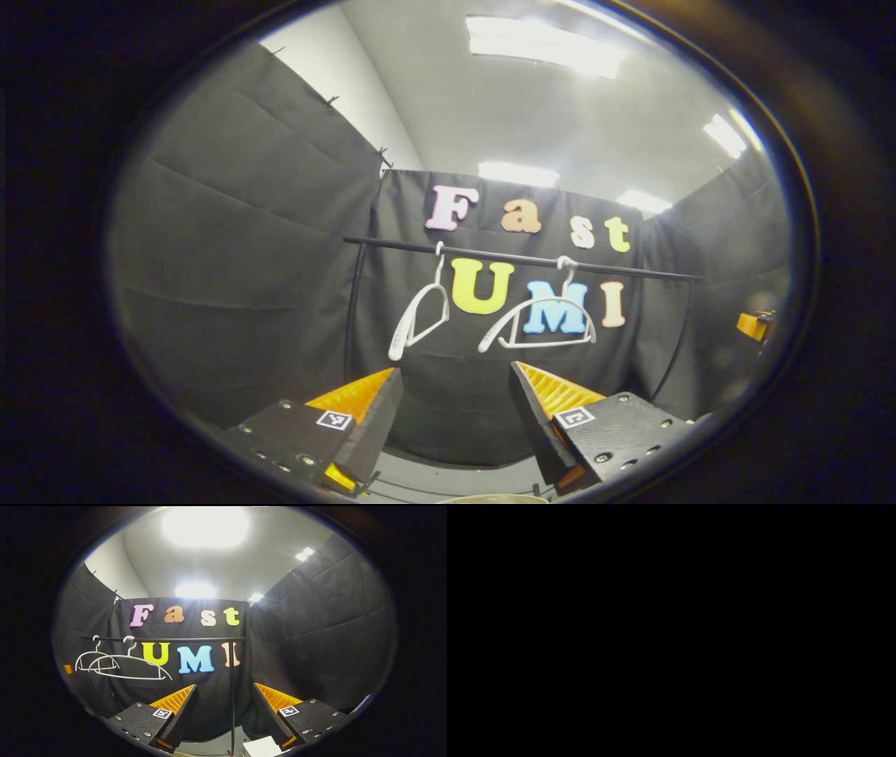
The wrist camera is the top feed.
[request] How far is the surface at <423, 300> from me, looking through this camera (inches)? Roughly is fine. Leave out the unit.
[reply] 46
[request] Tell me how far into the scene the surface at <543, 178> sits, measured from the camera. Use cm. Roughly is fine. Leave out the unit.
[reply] 358
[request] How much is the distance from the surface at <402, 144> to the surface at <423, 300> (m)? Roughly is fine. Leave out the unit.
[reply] 2.66
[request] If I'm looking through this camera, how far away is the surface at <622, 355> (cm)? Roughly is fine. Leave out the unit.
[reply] 96
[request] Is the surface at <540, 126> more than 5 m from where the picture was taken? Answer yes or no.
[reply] no
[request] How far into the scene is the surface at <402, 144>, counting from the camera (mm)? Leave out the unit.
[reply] 2758
